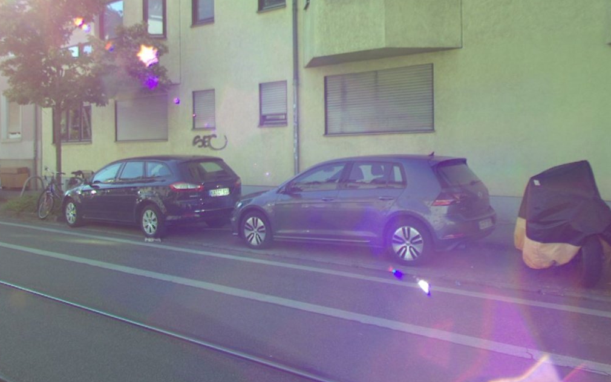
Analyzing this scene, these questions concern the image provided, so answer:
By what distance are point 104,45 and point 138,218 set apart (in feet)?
17.4

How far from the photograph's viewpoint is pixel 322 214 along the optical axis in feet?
29.6

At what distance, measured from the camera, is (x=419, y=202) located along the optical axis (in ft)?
26.8

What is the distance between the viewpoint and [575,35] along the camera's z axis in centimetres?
1030

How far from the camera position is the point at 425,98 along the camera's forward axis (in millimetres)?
11954

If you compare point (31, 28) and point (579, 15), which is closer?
point (579, 15)

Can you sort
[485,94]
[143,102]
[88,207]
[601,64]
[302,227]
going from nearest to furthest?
[302,227]
[601,64]
[485,94]
[88,207]
[143,102]

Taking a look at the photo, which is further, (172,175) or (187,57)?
(187,57)

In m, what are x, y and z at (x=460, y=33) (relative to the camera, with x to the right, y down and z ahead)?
(2.84, -2.84, 11.40)

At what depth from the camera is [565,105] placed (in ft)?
34.3

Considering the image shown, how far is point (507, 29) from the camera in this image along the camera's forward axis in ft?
35.8

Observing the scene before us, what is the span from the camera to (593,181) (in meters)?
7.77

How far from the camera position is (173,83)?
16.1 meters

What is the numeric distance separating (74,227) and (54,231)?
0.43 metres

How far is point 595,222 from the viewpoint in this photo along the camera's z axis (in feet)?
22.3

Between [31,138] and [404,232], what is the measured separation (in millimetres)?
17567

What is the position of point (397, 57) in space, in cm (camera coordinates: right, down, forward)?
(182, -260, 1222)

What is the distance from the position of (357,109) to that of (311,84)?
4.35ft

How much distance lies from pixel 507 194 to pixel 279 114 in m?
5.45

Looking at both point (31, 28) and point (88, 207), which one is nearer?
point (88, 207)

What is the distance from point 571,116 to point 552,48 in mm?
1153

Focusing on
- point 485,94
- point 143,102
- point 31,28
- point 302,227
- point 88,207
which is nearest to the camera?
point 302,227

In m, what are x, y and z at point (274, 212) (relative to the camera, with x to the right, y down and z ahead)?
(-0.50, 0.32, 9.42)
